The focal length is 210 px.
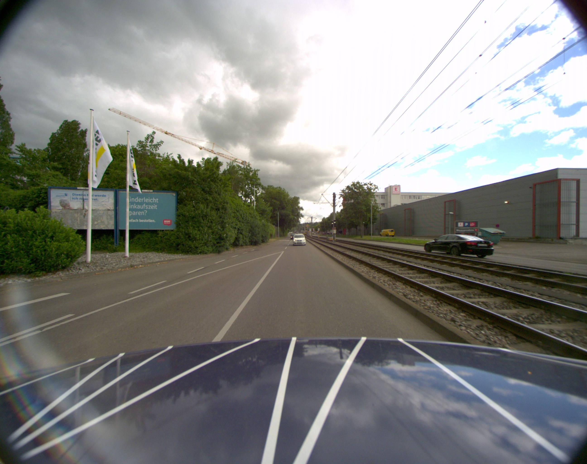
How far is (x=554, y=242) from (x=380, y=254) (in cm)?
2945

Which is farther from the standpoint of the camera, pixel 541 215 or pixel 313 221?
pixel 313 221

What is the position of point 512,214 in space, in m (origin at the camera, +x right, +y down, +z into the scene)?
(32.98, -3.00, 31.25)

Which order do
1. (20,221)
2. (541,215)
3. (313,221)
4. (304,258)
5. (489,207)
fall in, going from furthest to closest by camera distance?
1. (313,221)
2. (489,207)
3. (541,215)
4. (304,258)
5. (20,221)

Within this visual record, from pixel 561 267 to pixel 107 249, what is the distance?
26.1 m

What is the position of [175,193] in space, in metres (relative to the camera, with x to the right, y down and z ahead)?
(-8.53, -2.94, 14.78)

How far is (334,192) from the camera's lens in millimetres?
30462

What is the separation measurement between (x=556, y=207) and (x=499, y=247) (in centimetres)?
2672

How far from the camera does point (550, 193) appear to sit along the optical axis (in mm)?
26434

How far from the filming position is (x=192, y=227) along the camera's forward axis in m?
14.5

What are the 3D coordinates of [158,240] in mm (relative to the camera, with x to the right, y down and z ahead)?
(-9164, 391, 13911)

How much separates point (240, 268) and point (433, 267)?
341 inches

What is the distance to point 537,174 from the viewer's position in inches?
1097

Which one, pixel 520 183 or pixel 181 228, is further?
pixel 520 183

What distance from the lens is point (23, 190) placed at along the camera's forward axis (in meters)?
16.3

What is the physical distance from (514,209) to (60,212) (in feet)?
168

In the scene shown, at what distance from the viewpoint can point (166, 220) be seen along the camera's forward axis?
48.4ft

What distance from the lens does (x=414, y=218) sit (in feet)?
179

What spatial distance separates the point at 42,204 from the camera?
13.6 m

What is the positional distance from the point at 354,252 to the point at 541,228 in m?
30.7

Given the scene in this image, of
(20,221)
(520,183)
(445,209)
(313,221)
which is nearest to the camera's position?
(20,221)

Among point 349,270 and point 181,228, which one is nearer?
point 349,270

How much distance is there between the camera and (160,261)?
38.8 feet
